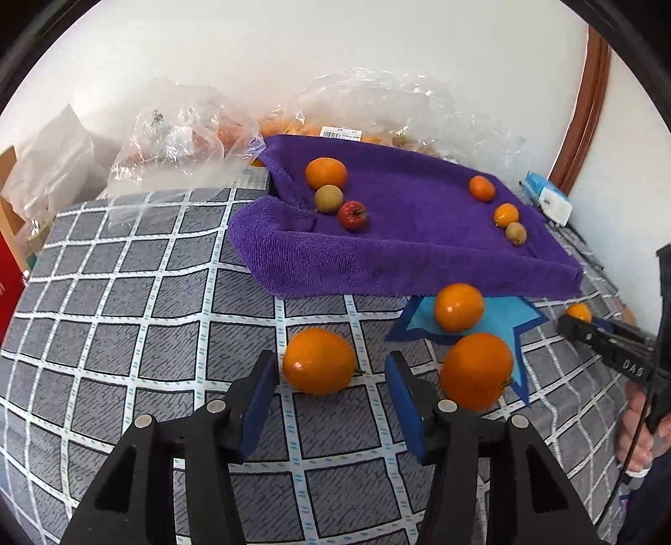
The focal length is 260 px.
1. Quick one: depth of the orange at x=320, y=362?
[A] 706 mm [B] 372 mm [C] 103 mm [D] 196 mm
[C] 103 mm
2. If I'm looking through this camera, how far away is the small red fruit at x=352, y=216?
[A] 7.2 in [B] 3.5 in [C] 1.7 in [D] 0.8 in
[A] 7.2 in
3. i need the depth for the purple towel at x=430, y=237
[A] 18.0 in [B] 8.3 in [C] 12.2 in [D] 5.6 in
[B] 8.3 in
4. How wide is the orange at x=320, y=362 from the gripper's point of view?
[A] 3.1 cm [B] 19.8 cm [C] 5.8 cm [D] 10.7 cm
[A] 3.1 cm
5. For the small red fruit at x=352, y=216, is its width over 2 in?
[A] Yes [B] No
[B] No
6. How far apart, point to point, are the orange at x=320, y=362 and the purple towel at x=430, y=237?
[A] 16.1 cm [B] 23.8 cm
[A] 16.1 cm
